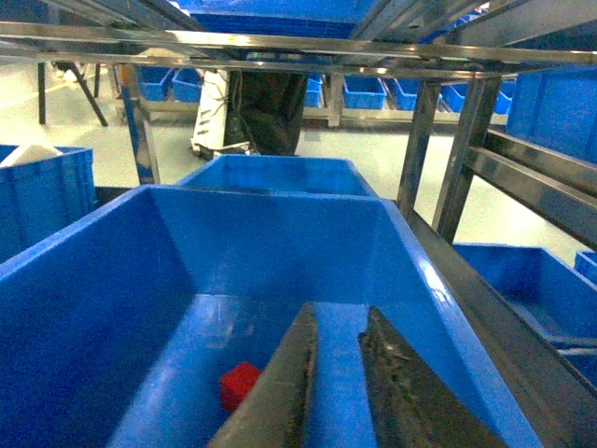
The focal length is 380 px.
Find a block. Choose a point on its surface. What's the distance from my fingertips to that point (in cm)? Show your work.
Where the fingertips would meet: at (339, 317), depth ≈ 10.1 cm
Block: at (241, 385), depth ≈ 36.7 cm
Forward = object depth - fingertip depth = 36.7 - 10.1 = 26.6 cm
Right of the fingertips ≈ -7.3 cm
Down from the fingertips ≈ 12.7 cm
Straight-line distance = √(forward² + right² + down²) = √(26.6² + (-7.3)² + 12.7²) = 30.4 cm
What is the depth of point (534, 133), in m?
0.83
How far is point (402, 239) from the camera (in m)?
0.40
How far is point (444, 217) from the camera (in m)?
0.93
